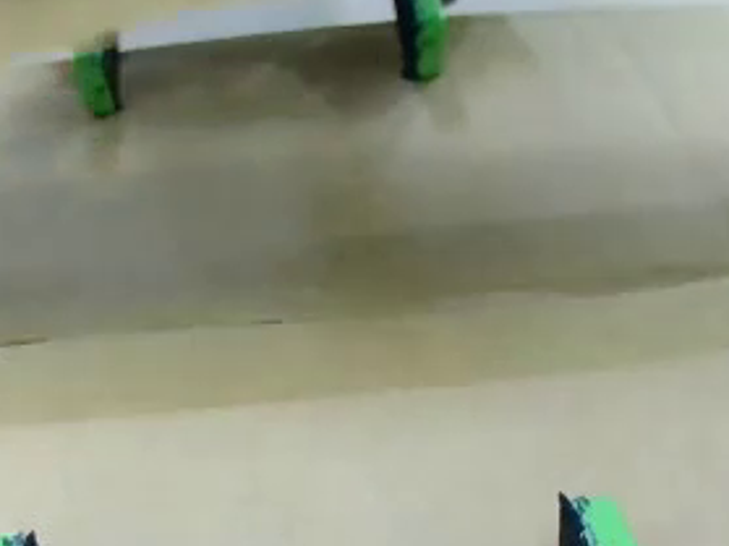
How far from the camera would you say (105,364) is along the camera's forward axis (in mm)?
188

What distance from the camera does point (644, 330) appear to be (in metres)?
0.193

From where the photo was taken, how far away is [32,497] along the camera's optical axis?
16.2 cm

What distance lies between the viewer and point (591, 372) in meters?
0.184

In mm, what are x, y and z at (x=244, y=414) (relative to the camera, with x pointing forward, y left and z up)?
(178, 23, -27)

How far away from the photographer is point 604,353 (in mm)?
188

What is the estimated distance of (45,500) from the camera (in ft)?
0.529

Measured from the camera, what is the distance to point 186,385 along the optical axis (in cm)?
18.4

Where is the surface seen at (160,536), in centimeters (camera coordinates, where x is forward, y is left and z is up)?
(15.6, 3.4, -4.5)

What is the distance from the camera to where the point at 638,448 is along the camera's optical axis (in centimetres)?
16.8

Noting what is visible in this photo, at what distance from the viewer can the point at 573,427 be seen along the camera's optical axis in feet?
0.568

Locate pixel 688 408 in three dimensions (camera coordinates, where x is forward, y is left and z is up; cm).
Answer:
(17.5, -6.3, -2.5)
